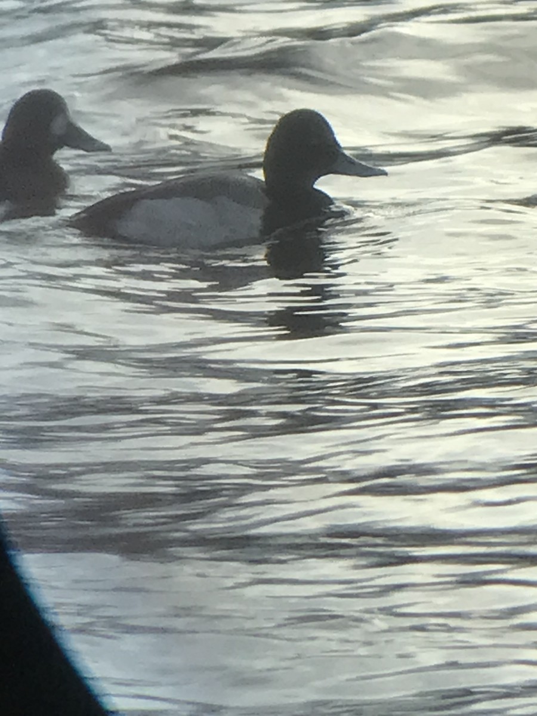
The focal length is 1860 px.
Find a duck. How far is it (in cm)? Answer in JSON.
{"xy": [232, 194], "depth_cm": 200.6}
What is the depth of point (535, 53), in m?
1.89
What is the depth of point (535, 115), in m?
1.87
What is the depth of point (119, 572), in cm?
155.9
